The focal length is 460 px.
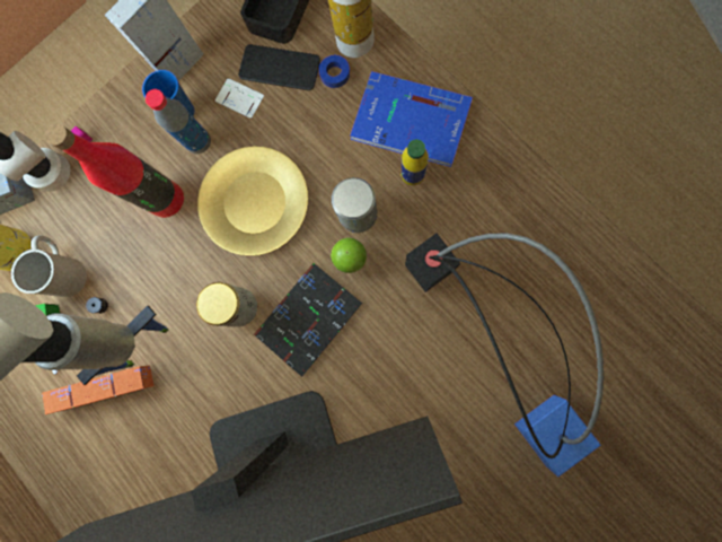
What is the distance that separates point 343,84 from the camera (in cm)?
91.5

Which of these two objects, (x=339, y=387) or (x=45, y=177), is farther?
(x=45, y=177)

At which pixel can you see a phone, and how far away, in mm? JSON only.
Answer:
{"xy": [279, 67], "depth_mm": 926}

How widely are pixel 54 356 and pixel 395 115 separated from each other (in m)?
0.680

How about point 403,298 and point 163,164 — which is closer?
point 403,298

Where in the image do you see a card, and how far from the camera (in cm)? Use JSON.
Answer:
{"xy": [239, 97], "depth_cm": 93.1}

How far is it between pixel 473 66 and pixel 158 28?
115.3cm

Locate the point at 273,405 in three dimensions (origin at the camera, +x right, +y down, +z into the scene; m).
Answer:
(-0.159, 0.245, 0.835)

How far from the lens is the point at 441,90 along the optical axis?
0.886m

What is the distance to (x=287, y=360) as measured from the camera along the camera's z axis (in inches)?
33.26

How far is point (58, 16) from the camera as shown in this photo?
1.744m

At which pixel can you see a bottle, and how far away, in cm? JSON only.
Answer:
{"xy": [120, 172], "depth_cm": 71.4}

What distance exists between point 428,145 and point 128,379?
0.702m

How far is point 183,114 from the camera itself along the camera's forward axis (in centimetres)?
80.4

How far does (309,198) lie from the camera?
0.893 metres

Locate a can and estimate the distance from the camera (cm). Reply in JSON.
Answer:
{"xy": [226, 305], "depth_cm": 76.4}

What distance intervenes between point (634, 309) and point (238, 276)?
729mm

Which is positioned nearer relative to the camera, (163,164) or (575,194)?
(575,194)

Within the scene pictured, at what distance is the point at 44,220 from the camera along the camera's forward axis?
3.040 feet

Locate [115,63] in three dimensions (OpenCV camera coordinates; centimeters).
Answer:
(-92.8, -78.3, 173.8)

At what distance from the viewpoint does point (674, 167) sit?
60.49 inches
